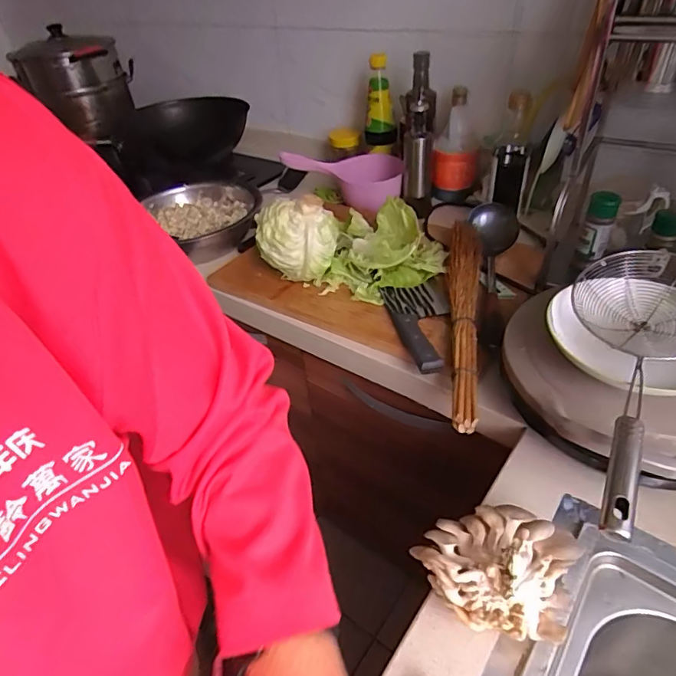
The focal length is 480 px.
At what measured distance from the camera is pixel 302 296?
78.9cm

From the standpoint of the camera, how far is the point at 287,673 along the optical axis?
241 mm

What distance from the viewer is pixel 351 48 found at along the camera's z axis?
114.2 cm

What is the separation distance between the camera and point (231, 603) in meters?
0.26

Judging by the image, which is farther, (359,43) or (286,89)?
(286,89)

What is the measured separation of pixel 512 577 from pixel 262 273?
2.017 feet

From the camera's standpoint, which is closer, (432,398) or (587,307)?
(587,307)

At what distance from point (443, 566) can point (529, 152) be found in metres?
0.74

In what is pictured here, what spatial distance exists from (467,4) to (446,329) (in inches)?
27.63

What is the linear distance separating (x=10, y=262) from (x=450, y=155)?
97.9 centimetres

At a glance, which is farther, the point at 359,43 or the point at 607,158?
the point at 359,43

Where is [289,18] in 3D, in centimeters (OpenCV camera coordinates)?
(-12.7, -83.7, 124.8)

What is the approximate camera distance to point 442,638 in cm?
40.8

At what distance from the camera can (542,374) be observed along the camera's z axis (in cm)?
51.3

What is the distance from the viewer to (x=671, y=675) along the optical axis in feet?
1.49

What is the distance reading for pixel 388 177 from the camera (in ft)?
3.30

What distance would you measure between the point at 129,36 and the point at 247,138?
479mm

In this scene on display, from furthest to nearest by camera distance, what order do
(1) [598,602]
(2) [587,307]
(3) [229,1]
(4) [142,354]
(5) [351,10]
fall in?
(3) [229,1] > (5) [351,10] > (2) [587,307] > (1) [598,602] > (4) [142,354]

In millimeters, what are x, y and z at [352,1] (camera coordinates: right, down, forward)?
(33, -779, 1104)

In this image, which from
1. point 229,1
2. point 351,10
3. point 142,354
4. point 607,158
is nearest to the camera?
point 142,354

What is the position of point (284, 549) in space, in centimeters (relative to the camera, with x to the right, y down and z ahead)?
(-3.0, 11.9, 26.8)

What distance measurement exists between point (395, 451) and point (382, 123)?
0.72m

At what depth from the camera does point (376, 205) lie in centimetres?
100.7
